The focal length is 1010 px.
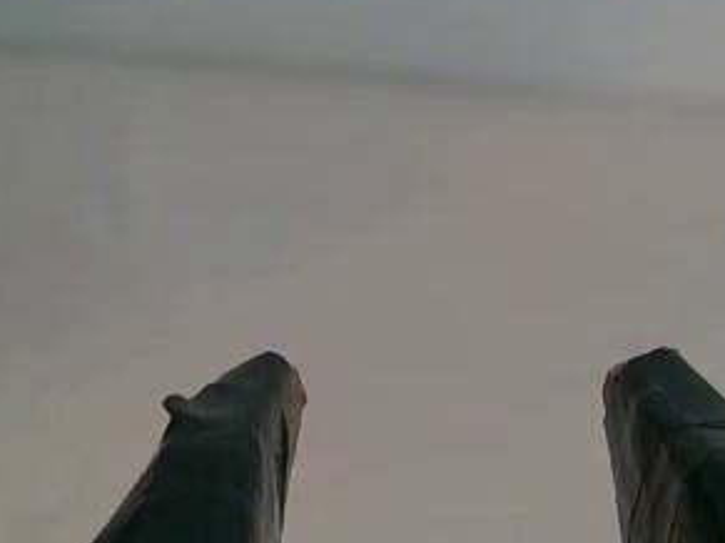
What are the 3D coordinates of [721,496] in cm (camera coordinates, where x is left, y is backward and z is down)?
(-2.7, -7.5, 1.7)

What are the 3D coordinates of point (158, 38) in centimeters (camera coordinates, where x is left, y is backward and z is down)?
(19.2, -95.1, -21.9)

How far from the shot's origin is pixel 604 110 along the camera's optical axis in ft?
2.935

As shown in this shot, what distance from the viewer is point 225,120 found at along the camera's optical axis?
2.866ft

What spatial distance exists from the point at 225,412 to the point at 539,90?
86.6 centimetres

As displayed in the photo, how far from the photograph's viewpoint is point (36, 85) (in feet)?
3.016

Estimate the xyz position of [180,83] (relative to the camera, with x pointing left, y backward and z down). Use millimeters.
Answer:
(167, -928, -173)

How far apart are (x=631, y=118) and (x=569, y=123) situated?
0.056 metres

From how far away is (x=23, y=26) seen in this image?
96.5 cm

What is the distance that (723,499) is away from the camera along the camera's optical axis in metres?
0.075

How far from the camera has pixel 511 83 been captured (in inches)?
36.17

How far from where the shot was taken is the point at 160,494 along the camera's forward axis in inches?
2.96

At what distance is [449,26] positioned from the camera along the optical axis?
0.900 m

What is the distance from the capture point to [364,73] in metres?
0.937
